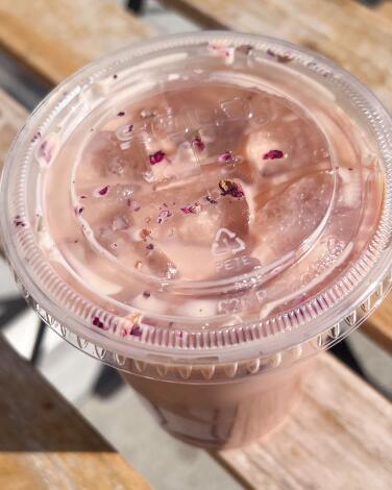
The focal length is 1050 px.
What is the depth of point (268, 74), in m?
0.288
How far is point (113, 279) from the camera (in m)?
0.256
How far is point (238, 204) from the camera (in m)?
0.261
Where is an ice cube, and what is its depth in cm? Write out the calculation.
Position in the image: (292, 215)
Endpoints: (256, 255), (329, 173)
Span in pixels = sqrt((329 - 256)**2 + (255 - 173)**2) = 110 px
Real span ~ 2.7 cm
Distance from the camera = focal length * real span / span in pixels = 1050 * 2.7 / 110 = 25.8 cm
